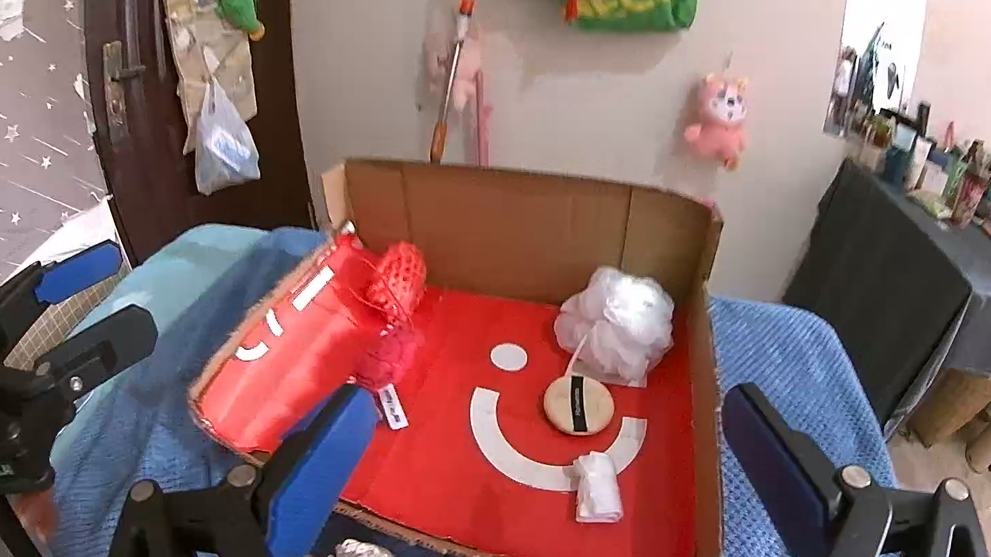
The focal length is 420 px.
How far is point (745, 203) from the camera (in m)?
1.144
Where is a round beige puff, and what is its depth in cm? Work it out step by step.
Location: (559, 392)
Edge pixels: (543, 405), (613, 405)
Size in pixels = 613 − 543 = 70 px
True size ≈ 5.2 cm
Depth = focal length × true size / size in pixels = 420 × 5.2 / 70 = 31.2 cm
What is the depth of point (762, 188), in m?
1.107
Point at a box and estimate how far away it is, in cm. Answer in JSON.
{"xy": [505, 234], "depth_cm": 38.0}
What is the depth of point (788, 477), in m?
0.068
